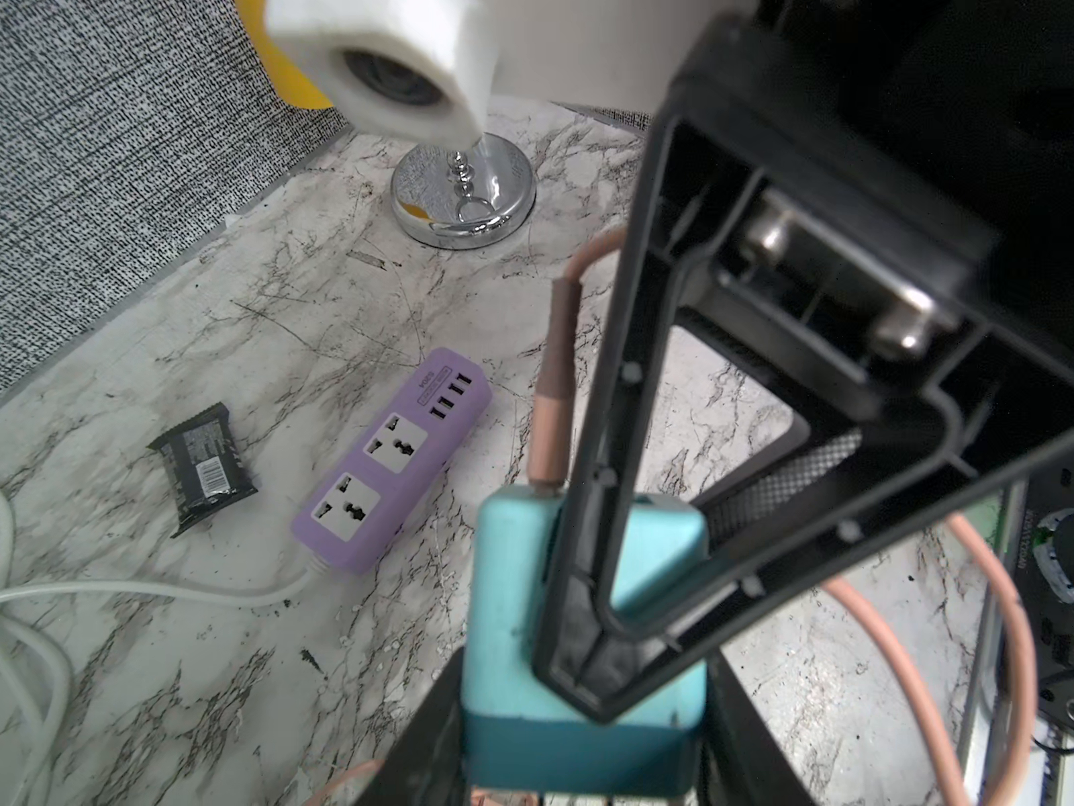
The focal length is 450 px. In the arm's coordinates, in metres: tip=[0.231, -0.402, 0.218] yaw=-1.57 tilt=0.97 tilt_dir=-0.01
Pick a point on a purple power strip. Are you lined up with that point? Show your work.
Purple power strip: at (349, 522)
Where the gripper would land, going straight down: (572, 665)
Gap right in the image: about -0.138 m
Gap up in the image: about 0.078 m
Image right, in the arm's axes = (cos(yaw), sin(yaw)) = (cos(-1.57), sin(-1.57)) = (0.001, -1.000)
Image up, in the arm's axes = (-sin(yaw), cos(yaw)) = (1.000, 0.001)
Move = gap right * image right + gap up * image up = -0.138 * (0.001, -1.000) + 0.078 * (1.000, 0.001) = (0.078, 0.138) m
Target = tip + move = (0.231, -0.402) + (0.078, 0.138) = (0.309, -0.264) m
Distance to move = sqrt(0.078^2 + 0.138^2) = 0.159 m
Lined up (within 0.02 m)? 0.159 >= 0.02, so no
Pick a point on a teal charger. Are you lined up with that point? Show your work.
Teal charger: at (532, 745)
Where the gripper would land, going straight down: (572, 665)
Gap right in the image: about -0.006 m
Gap up in the image: about -0.011 m
Image right, in the arm's axes = (cos(yaw), sin(yaw)) = (cos(-1.57), sin(-1.57)) = (0.001, -1.000)
Image up, in the arm's axes = (-sin(yaw), cos(yaw)) = (1.000, 0.001)
Move = gap right * image right + gap up * image up = -0.006 * (0.001, -1.000) + (-0.011) * (1.000, 0.001) = (-0.011, 0.006) m
Target = tip + move = (0.231, -0.402) + (-0.011, 0.006) = (0.220, -0.396) m
Distance to move = sqrt((-0.011)^2 + 0.006^2) = 0.013 m
Lined up (within 0.02 m)? 0.013 < 0.02, so yes
